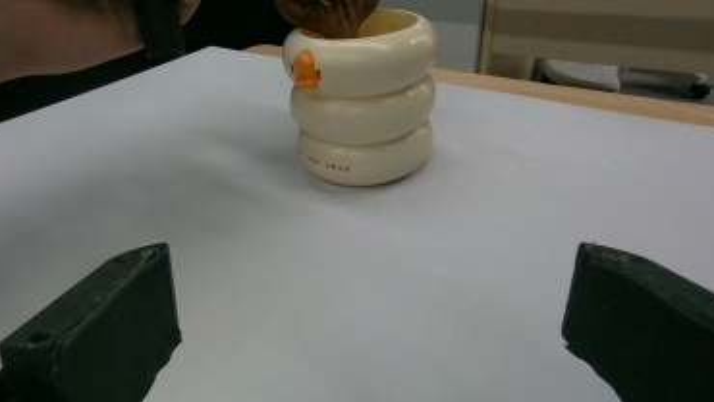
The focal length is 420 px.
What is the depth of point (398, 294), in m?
0.220
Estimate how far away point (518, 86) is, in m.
0.457
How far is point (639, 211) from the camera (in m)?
0.252
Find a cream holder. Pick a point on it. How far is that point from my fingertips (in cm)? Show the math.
Where the fingertips would meet: at (364, 256), depth: about 11.2 cm
Cream holder: at (363, 91), depth: about 25.6 cm
Ahead = object depth - fingertip depth = 25.6 - 11.2 = 14.4 cm
Right of the fingertips: about 1.1 cm
Down from the fingertips: about -9.2 cm
Straight-line distance = sqrt(ahead^2 + right^2 + down^2) = sqrt(14.4^2 + 1.1^2 + (-9.2)^2) = 17.1 cm
